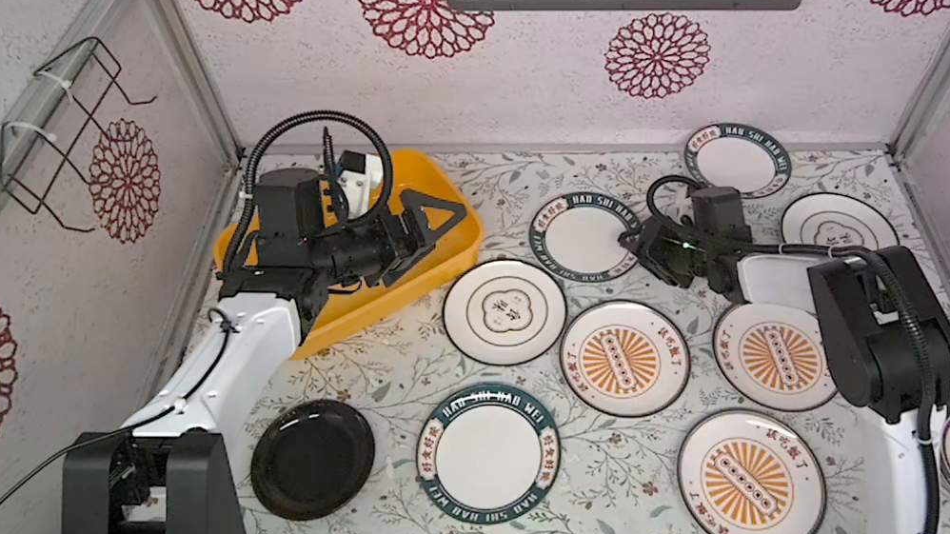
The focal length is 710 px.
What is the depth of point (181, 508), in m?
0.435
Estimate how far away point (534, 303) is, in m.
1.039
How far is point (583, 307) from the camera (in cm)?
103.4
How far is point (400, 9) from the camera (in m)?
1.080
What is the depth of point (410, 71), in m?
1.168
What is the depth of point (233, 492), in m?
0.467
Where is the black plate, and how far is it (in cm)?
(315, 455), 88.3 cm
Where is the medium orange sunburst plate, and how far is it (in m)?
(626, 359), 0.977 m
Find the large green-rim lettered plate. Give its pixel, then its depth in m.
(486, 453), 0.893 m
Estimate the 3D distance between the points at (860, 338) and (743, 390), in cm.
36.8
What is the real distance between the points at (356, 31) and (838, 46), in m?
0.771
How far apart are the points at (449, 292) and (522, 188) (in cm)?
24.4
